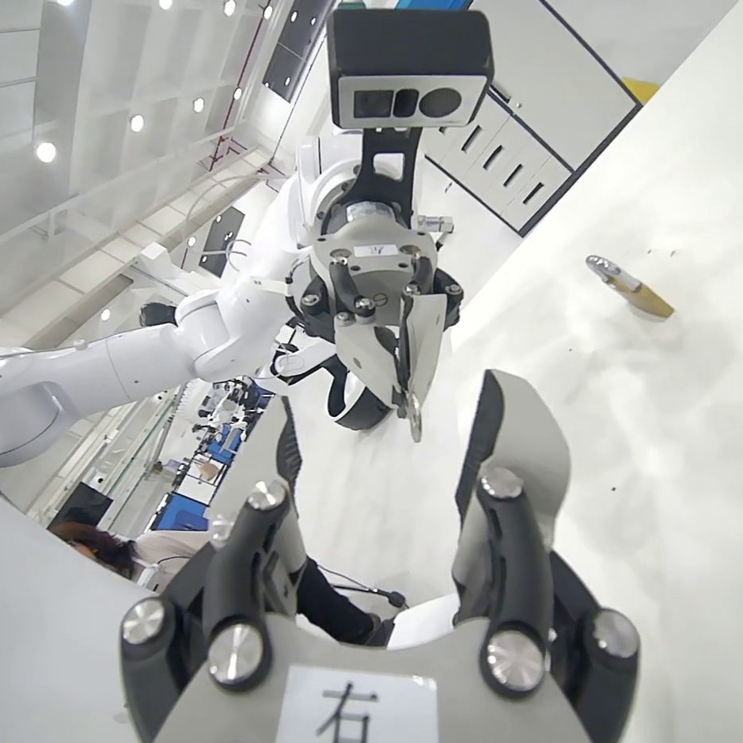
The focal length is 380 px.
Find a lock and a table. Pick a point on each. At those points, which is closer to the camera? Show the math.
Lock: at (632, 287), depth ≈ 25.4 cm
Table: at (737, 442), depth ≈ 18.3 cm
Compare the depths: 18.3 < 25.4
Closer: table
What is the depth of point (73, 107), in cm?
328.8
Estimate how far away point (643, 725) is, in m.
0.159
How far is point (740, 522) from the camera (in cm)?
16.5
